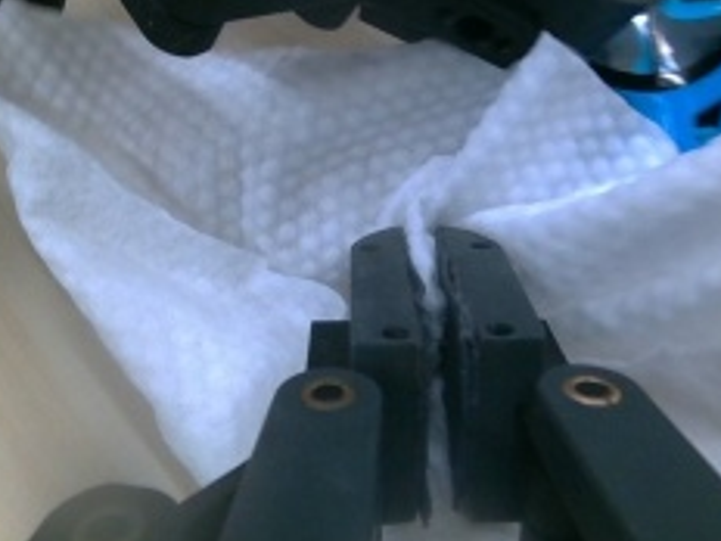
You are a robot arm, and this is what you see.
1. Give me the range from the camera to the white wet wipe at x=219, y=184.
11.5 centimetres
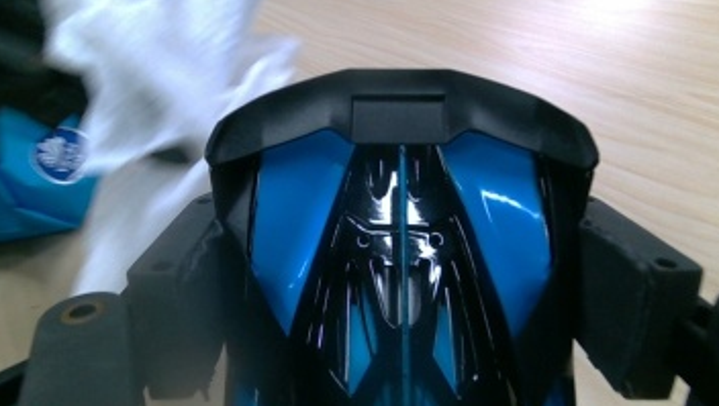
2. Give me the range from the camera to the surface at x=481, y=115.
7.3 centimetres
